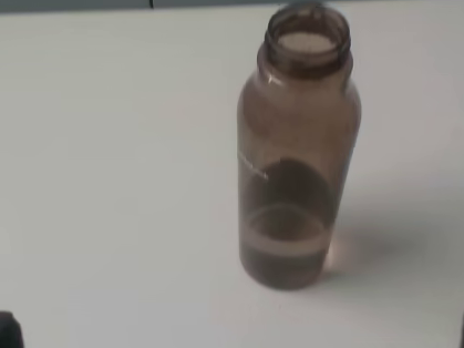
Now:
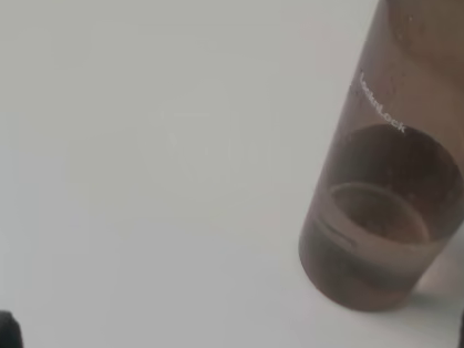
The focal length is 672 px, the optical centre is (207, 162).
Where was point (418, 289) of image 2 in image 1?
[327, 267]
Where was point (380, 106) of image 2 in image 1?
[251, 165]
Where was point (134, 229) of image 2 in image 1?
[125, 266]
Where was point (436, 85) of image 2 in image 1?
[277, 152]
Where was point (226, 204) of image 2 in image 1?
[187, 235]
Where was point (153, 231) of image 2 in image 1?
[138, 265]
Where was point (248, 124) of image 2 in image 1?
[194, 172]
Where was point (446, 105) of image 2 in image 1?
[287, 161]
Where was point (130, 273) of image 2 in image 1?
[127, 297]
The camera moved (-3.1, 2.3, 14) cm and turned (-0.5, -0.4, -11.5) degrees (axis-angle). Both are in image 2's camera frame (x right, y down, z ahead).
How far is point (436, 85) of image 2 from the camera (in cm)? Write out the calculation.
Match in image 1: (277, 152)
Lens distortion: small
With the camera's turn undone = (277, 152) rotated by (0.5, 0.4, 11.5) degrees = (283, 161)
Parallax in x = 283 - 436 = -153 px
Pixels from centre = 283 - 207 = 76 px
Depth = (focal length × move right - pixels from centre × move ahead) / parallax = (672 × (-3.1) - 76 × 14) / (-153) = (-2083.2 - 1064) / (-153) = -3147.2 / (-153) = 20.6 cm
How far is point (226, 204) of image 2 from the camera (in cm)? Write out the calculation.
Match in image 1: (187, 235)
Lens distortion: small
With the camera's turn undone = (187, 235) rotated by (0.5, 0.4, 11.5) degrees = (178, 224)
Parallax in x = 178 - 226 = -48 px
Pixels from centre = 178 - 207 = -29 px
Depth = (focal length × move right - pixels from centre × move ahead) / parallax = (672 × (-3.1) - (-29) × 14) / (-48) = (-2083.2 - (-406)) / (-48) = -1677.2 / (-48) = 34.9 cm
